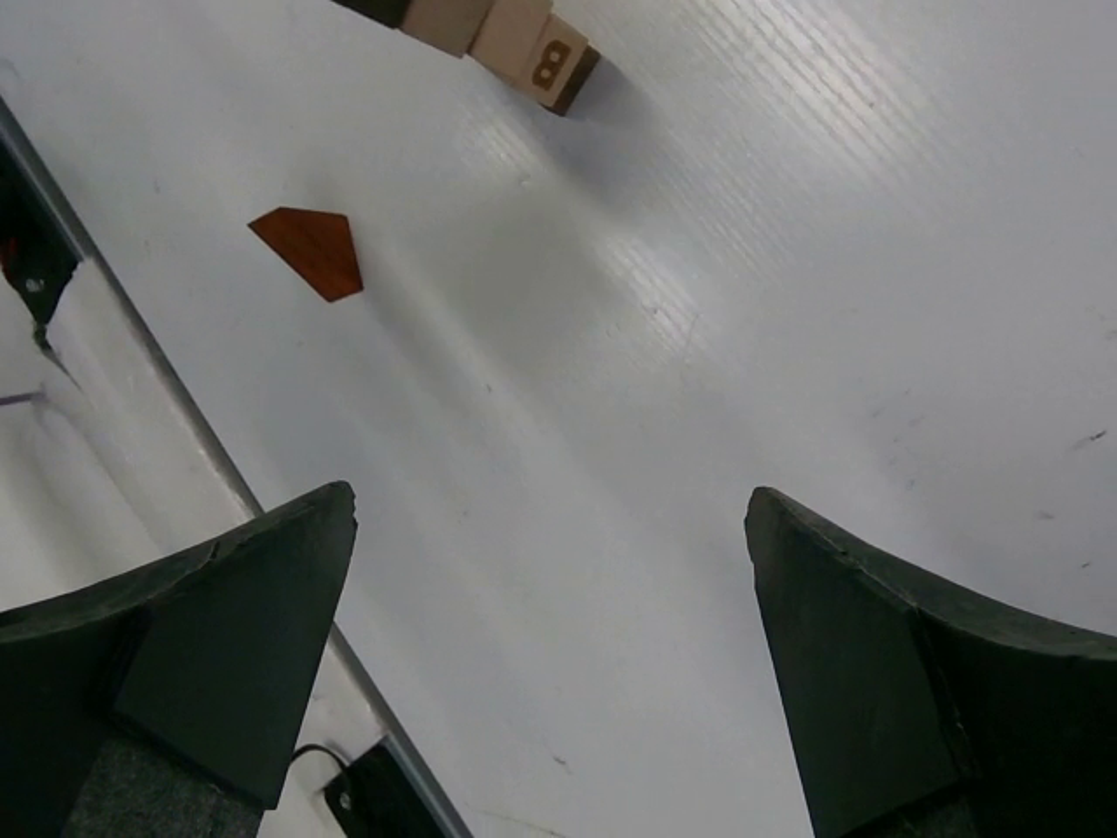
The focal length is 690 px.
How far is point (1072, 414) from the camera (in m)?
0.23
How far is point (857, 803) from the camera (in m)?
0.09
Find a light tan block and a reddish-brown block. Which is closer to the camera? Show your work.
Light tan block: at (510, 34), depth ≈ 23.9 cm
Reddish-brown block: at (311, 240), depth ≈ 35.0 cm
Comparison: 23.9 < 35.0
Answer: light tan block
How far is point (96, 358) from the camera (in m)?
0.51
